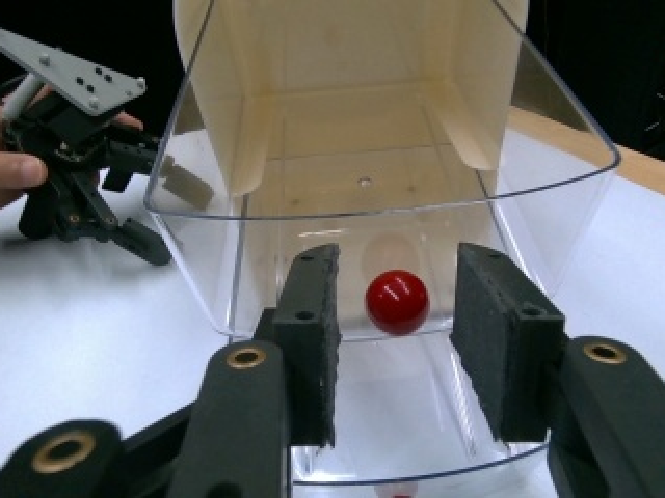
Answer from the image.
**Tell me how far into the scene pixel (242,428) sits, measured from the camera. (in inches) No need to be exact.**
Roughly 2 inches.

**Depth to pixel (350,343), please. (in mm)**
Estimated at 262 millimeters.

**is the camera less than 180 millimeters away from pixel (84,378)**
no

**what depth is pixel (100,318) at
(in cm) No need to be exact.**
About 30 centimeters from the camera.

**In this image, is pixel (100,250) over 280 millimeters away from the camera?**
yes

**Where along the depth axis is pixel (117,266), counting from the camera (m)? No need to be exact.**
Around 0.35 meters.

